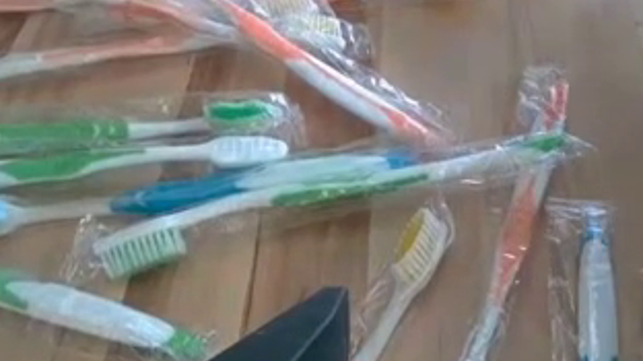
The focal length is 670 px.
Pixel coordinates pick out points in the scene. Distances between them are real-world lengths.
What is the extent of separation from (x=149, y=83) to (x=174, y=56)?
19 mm

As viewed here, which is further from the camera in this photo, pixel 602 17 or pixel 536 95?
pixel 602 17

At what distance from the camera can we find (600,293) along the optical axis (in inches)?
9.11

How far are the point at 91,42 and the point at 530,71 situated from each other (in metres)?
0.209

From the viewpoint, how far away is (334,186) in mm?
264

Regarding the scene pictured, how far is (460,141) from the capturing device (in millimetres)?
285

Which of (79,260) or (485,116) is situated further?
(485,116)

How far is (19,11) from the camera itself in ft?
1.190

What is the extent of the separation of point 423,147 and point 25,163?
0.160m

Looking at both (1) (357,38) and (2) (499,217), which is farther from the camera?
(1) (357,38)

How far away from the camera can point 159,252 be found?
10.15 inches

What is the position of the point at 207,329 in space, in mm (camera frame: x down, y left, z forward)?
(52, 39, 245)

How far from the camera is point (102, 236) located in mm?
268

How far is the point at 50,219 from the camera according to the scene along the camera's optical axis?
279 mm

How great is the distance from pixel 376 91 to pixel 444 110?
3.2cm

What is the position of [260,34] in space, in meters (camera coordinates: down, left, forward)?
(-0.066, 0.026, 0.315)

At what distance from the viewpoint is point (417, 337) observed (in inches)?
9.15

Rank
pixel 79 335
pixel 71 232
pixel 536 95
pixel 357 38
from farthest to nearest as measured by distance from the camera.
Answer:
pixel 357 38 → pixel 536 95 → pixel 71 232 → pixel 79 335

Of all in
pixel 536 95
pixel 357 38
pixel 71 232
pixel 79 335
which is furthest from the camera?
pixel 357 38

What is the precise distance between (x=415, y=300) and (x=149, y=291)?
9.6cm

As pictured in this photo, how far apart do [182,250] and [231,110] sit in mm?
66

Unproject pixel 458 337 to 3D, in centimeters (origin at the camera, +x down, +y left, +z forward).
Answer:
(5.5, -4.9, 23.1)

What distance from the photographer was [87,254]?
0.265 meters
